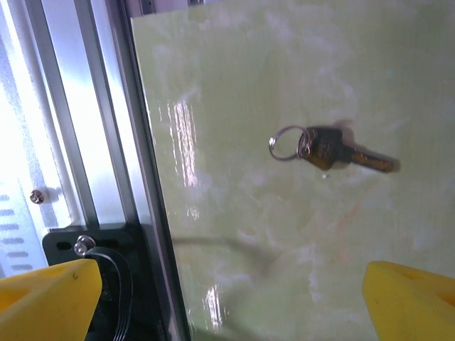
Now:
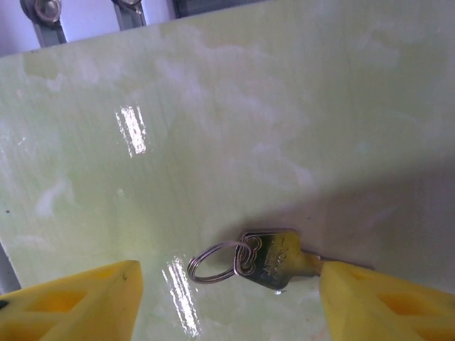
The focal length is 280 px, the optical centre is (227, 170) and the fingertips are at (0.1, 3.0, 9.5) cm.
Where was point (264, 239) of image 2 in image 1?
[319, 131]
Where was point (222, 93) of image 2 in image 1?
[301, 34]
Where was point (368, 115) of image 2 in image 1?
[394, 51]
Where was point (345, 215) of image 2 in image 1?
[375, 121]
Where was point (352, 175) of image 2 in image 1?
[381, 92]
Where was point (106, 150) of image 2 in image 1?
[225, 68]
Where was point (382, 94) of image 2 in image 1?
[404, 37]
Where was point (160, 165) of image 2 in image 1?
[257, 78]
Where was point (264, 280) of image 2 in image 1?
[317, 161]
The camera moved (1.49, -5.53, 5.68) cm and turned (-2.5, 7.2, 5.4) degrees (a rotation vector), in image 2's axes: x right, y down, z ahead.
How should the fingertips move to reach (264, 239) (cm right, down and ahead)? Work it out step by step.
In image 1: (319, 131)
Lens distortion: small
With the camera's turn undone = (319, 131) rotated by (2.5, -7.2, -5.4) degrees = (277, 113)
Shift in y = 113 - 239 = -126 px
Pixels from centre = 113 - 170 = -57 px
Depth = (focal length × move down - pixels from centre × move ahead) / shift = (280 × (-5.53) - (-57) × 5.68) / (-126) = (-1548.4 - (-323.76)) / (-126) = -1224.64 / (-126) = 9.7 cm
Right of the camera = (x - centre x) × depth / focal length = (264 - 227) × 9.7 / 280 = 1.3 cm
Down from the camera = (y - centre y) × depth / focal length = (239 - 170) × 9.7 / 280 = 2.4 cm
Offset = (right, down, depth) - fingertips = (1.3, 2.4, 9.7) - (0.1, 3.0, 9.5) = (1.2, -0.6, 0.2) cm
If I closed now, would that point be between the fingertips? maybe
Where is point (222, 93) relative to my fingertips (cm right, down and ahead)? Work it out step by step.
In image 1: (301, 34)
Lens distortion: small
With the camera's turn undone = (301, 34) rotated by (2.5, -7.2, -5.4) degrees = (252, 17)
Shift in y = 17 - 93 = -76 px
Pixels from centre = 17 - 170 = -153 px
Depth = (focal length × move down - pixels from centre × move ahead) / shift = (280 × (-5.53) - (-153) × 5.68) / (-76) = (-1548.4 - (-869.04)) / (-76) = -679.36 / (-76) = 8.9 cm
Right of the camera = (x - centre x) × depth / focal length = (222 - 227) × 8.9 / 280 = -0.2 cm
Down from the camera = (y - centre y) × depth / focal length = (93 - 170) × 8.9 / 280 = -2.4 cm
Offset = (right, down, depth) - fingertips = (-0.2, -2.4, 8.9) - (0.1, 3.0, 9.5) = (-0.3, -5.4, -0.6) cm
If I closed now, would that point be between the fingertips? no
